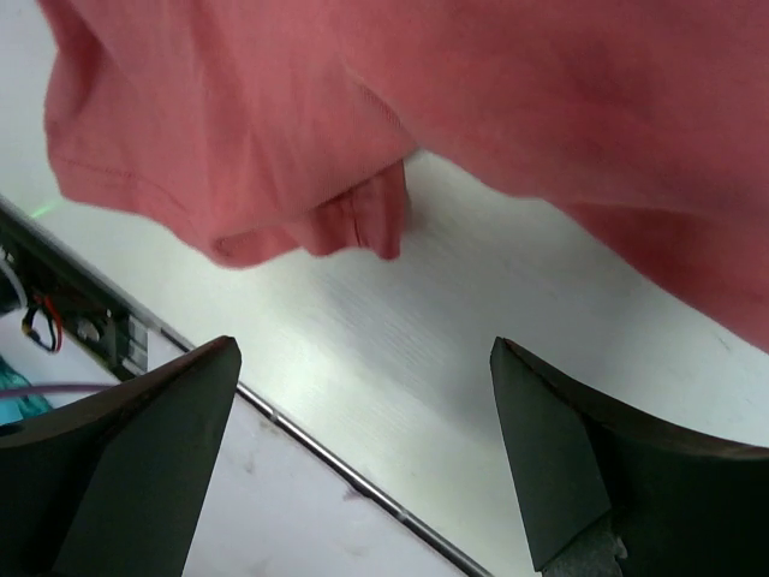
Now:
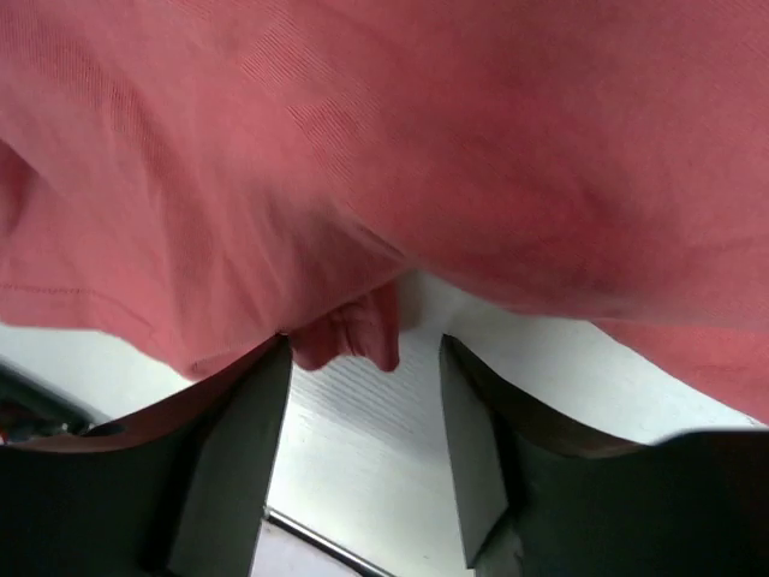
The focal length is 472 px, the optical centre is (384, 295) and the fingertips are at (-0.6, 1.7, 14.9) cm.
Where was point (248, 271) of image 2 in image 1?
[271, 147]
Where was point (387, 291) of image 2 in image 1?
[392, 175]
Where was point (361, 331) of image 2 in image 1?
[368, 224]
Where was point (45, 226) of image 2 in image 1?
[107, 106]
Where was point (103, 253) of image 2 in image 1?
[155, 138]
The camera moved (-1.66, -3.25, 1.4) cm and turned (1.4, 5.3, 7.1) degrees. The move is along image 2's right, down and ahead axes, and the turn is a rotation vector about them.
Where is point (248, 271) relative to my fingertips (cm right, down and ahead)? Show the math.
In image 1: (271, 147)
Lens distortion: small
Corrected for the turn = (271, 147) rotated by (-1.4, -5.3, -7.1) degrees = (207, 174)
Disparity in y = 174 - 271 = -97 px
Pixels from centre = 174 - 295 = -121 px
Depth = (focal length * move down - pixels from centre * move ahead) / disparity = (472 * (-3.25) - (-121) * 1.4) / (-97) = (-1534 - (-169.4)) / (-97) = -1364.6 / (-97) = 14.1 cm
Right of the camera = (x - centre x) * depth / focal length = (248 - 384) * 14.1 / 472 = -4.1 cm
Down from the camera = (y - centre y) * depth / focal length = (271 - 295) * 14.1 / 472 = -0.7 cm
From the fingertips = (right, down, depth) - fingertips = (-4.1, -0.7, 14.1) - (-0.6, 1.7, 14.9) = (-3.5, -2.4, -0.8) cm
Would the fingertips close on that exact spot? no
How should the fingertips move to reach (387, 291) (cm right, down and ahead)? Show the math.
In image 1: (392, 175)
Lens distortion: small
Corrected for the turn = (392, 175) rotated by (-1.4, -5.3, -7.1) degrees = (334, 189)
Disparity in y = 189 - 291 = -102 px
Pixels from centre = 189 - 295 = -106 px
Depth = (focal length * move down - pixels from centre * move ahead) / disparity = (472 * (-3.25) - (-106) * 1.4) / (-102) = (-1534 - (-148.4)) / (-102) = -1385.6 / (-102) = 13.6 cm
Right of the camera = (x - centre x) * depth / focal length = (387 - 384) * 13.6 / 472 = 0.1 cm
Down from the camera = (y - centre y) * depth / focal length = (291 - 295) * 13.6 / 472 = -0.1 cm
From the fingertips = (right, down, depth) - fingertips = (0.1, -0.1, 13.6) - (-0.6, 1.7, 14.9) = (0.7, -1.8, -1.3) cm
Would the fingertips close on that exact spot? no
